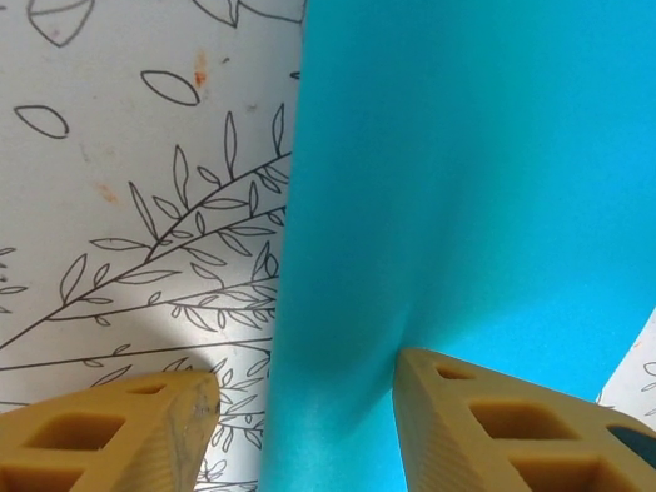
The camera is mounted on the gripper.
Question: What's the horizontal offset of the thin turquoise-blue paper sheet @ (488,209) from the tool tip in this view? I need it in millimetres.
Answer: 32 millimeters right

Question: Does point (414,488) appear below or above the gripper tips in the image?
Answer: below

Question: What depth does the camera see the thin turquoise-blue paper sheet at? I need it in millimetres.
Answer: about 83 millimeters

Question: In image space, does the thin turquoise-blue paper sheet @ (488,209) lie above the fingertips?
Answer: yes

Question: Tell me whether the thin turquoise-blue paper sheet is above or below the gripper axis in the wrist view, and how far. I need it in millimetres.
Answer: 33 millimeters up

